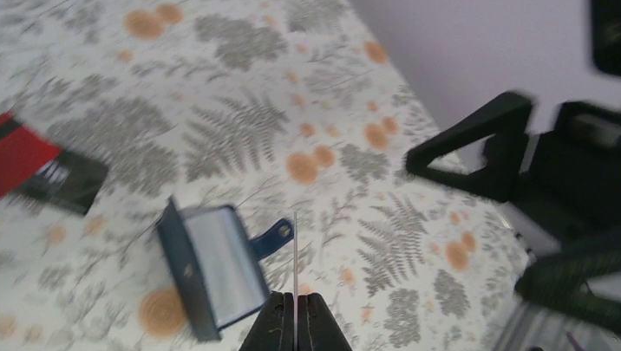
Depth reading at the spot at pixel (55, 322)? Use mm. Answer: 259 mm
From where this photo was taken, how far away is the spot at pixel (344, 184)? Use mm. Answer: 465 mm
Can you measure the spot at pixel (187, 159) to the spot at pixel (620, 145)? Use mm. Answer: 325 mm
